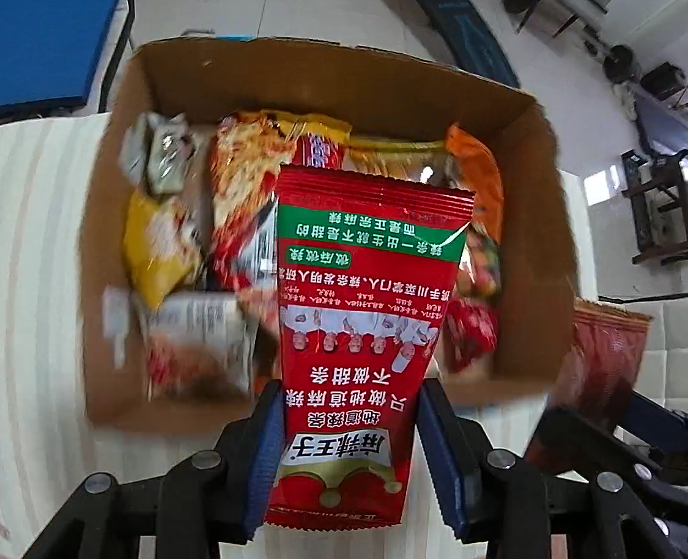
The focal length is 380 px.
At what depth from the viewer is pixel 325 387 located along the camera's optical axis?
0.340 ft

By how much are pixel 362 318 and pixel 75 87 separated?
709 mm

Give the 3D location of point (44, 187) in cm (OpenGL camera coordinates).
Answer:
(-26.0, 8.1, -24.3)

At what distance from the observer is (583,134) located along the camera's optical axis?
1424mm

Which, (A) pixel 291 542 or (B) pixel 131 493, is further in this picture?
(A) pixel 291 542

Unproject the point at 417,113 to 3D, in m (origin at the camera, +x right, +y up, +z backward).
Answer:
(0.064, 0.147, -0.306)

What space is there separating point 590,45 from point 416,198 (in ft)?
8.46

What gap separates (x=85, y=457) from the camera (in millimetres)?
220

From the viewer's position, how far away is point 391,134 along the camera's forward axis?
1.104 feet

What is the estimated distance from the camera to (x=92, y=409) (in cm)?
15.0

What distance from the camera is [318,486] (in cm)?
11.1

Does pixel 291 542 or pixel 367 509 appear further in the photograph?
pixel 291 542

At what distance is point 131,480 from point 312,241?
26.5cm

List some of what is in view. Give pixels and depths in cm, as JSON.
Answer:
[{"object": "red packet", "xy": [366, 327], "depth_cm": 10.1}]

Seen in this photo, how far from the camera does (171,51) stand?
0.687ft

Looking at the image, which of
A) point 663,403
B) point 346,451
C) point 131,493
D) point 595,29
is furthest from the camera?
point 595,29

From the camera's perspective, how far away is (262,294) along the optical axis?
9.25 inches

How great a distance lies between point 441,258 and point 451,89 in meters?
0.24
